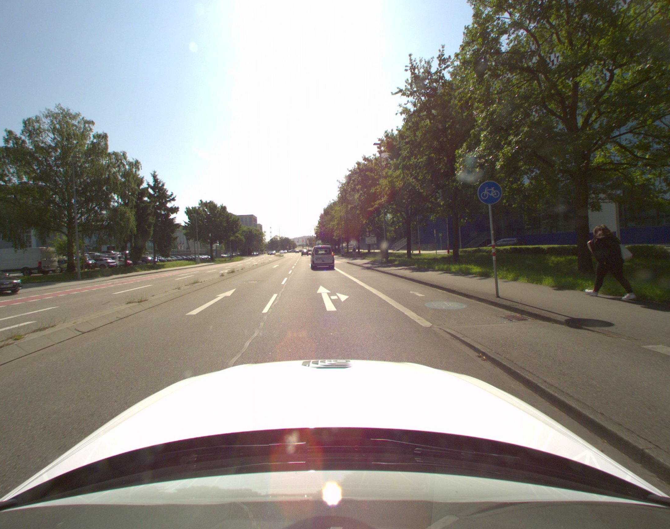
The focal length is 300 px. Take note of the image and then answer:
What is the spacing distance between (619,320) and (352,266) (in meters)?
20.8

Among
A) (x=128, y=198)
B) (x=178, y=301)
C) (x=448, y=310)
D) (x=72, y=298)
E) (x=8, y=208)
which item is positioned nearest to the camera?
(x=448, y=310)

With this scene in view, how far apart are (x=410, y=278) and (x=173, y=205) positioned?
40.8 metres

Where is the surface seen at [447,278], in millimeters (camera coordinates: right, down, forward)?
(4485, 520, 12238)

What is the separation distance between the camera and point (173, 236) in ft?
139

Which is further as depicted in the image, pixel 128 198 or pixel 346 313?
pixel 128 198

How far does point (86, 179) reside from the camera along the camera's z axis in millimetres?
24816

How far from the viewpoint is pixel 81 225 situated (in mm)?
26252

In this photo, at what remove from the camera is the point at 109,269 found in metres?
30.5

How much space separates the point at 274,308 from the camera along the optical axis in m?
7.74

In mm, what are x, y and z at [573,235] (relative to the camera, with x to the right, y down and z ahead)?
(28315, -3456, 36775)

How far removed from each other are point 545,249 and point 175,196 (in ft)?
144

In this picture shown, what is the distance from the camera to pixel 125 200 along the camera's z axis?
2981 centimetres

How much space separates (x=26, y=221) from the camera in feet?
75.3

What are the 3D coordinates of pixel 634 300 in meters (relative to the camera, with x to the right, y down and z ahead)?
(6.16, 0.72, 6.48)

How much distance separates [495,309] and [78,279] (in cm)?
2960

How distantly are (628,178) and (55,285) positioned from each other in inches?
1285

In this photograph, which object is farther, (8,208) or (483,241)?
(483,241)

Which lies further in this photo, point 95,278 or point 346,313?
point 95,278

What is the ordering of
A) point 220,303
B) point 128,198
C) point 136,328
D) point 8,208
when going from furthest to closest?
1. point 128,198
2. point 8,208
3. point 220,303
4. point 136,328

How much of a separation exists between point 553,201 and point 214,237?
64662mm

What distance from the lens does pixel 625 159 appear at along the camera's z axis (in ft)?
39.0

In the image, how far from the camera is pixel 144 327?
5937 millimetres
